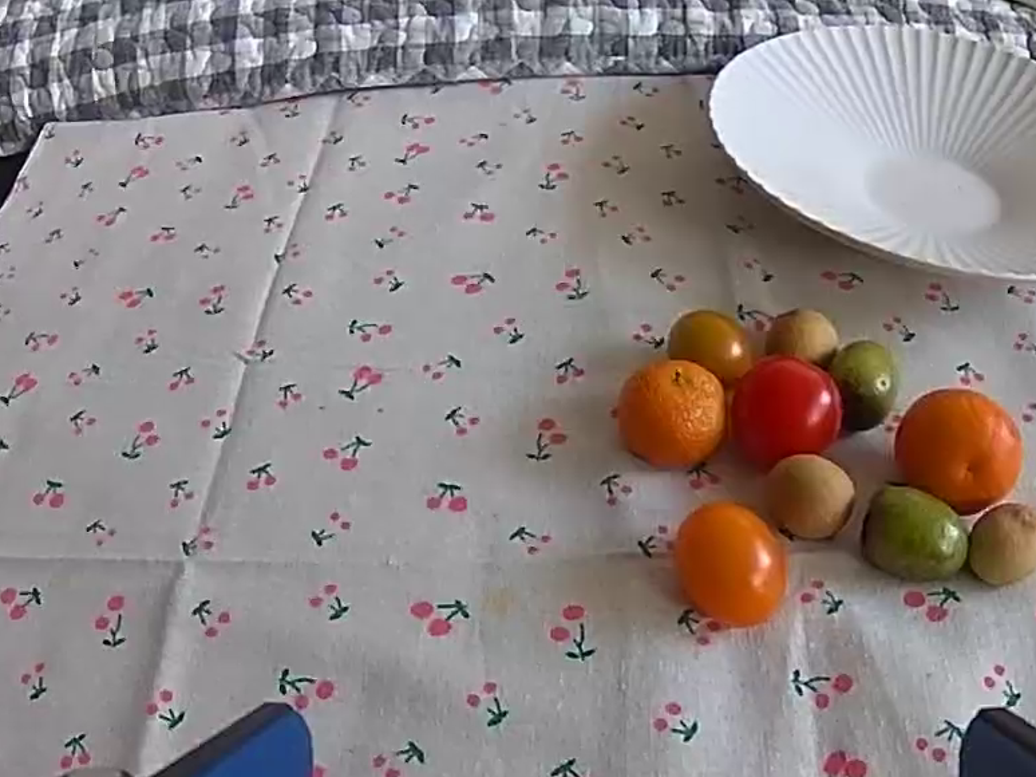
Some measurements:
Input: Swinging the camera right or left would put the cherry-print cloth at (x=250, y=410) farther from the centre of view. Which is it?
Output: Right
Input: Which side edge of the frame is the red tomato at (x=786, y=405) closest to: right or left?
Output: Right
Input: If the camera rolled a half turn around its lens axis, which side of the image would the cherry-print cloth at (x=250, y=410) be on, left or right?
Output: Right
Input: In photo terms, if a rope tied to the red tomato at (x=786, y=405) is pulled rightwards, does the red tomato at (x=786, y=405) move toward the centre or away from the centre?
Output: Away from the centre
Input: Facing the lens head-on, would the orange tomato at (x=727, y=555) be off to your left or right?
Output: Left
